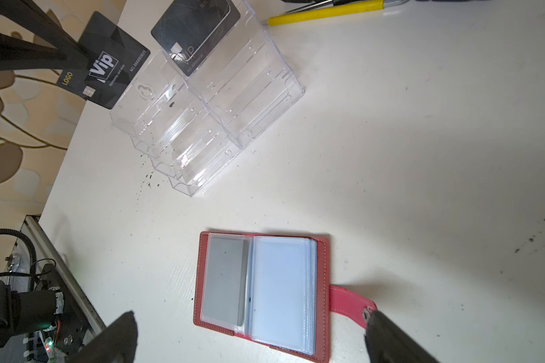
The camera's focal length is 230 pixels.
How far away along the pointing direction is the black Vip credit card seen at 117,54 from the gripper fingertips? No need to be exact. Roughly 20 cm ahead of the tips.
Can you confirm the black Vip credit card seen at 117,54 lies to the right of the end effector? No.
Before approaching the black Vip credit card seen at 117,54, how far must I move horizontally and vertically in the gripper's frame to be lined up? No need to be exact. It's 13 cm left and 11 cm up in the gripper's frame.
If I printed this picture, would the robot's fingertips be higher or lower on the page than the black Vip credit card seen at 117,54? In the picture, the robot's fingertips appear lower than the black Vip credit card seen at 117,54.
